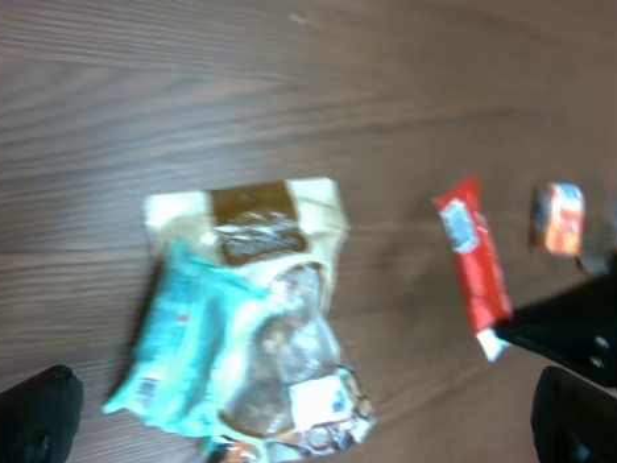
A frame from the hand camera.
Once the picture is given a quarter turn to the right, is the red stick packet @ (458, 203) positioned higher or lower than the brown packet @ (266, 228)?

lower

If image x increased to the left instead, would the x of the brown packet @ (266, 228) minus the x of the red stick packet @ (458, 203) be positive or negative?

positive

